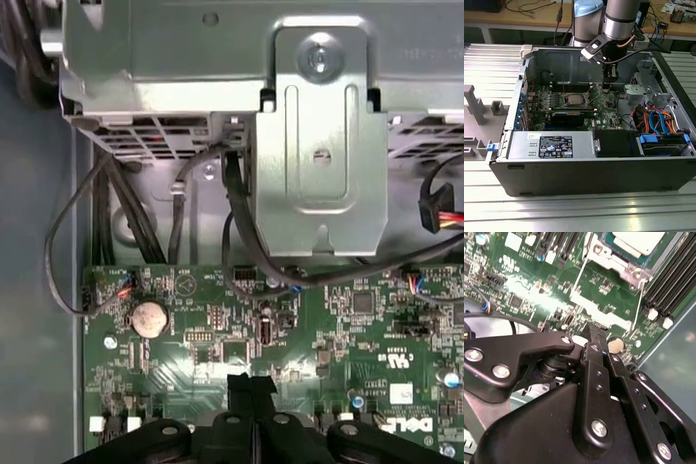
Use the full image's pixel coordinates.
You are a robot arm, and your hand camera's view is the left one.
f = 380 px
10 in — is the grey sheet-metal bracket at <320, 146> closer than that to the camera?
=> Yep
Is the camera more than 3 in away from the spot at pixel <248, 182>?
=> Yep
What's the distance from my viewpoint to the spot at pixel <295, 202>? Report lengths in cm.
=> 14.0 cm from the camera.
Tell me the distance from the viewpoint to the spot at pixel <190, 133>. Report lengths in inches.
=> Its depth is about 6.8 in.
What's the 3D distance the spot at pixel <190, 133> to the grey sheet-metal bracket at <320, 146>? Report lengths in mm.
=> Roughly 61 mm.
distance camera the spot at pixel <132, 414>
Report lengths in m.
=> Estimated at 0.215 m.
